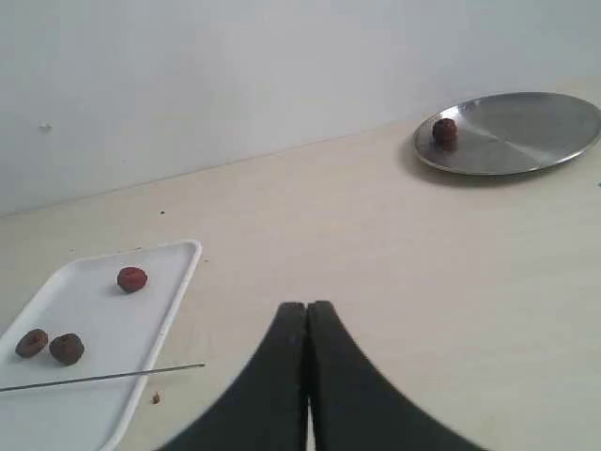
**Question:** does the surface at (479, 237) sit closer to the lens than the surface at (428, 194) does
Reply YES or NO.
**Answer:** YES

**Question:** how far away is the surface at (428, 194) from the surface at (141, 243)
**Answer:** 0.341 m

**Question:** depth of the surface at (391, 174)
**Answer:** 0.550 m

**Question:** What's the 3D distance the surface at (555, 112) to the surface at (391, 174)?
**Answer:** 0.208 m

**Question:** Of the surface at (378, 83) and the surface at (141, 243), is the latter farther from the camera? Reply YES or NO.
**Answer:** NO

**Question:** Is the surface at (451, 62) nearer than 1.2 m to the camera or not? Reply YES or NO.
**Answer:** YES

